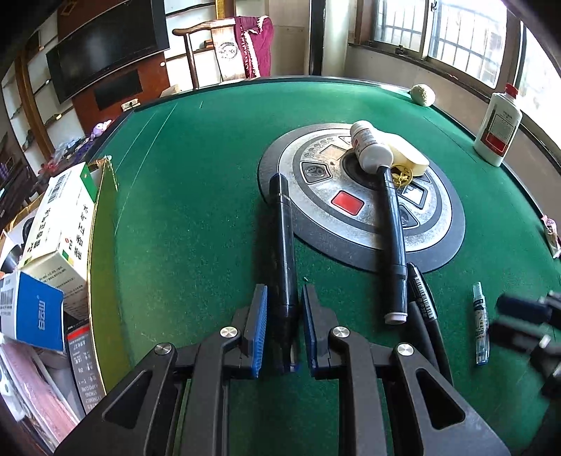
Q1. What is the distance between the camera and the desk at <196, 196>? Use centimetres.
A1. 18.1 centimetres

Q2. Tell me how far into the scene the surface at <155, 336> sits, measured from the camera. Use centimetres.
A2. 11.0 centimetres

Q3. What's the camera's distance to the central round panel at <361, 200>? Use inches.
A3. 6.8 inches

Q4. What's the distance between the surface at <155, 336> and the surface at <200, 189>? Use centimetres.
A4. 13.2 centimetres

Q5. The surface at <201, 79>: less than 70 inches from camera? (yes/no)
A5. yes

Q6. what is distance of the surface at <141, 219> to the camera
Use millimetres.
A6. 167 millimetres

